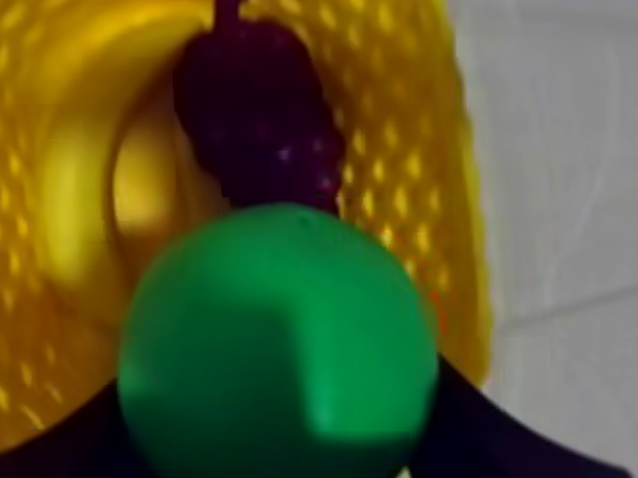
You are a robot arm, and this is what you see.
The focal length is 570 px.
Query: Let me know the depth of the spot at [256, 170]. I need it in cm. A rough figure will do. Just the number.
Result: 22
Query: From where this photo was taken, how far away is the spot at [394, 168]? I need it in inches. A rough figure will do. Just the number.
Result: 9
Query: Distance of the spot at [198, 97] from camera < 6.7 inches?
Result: No.
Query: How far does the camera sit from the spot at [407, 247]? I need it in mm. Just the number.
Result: 222
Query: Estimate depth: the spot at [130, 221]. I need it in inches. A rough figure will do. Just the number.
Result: 9
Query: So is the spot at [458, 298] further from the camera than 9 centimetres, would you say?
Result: Yes.
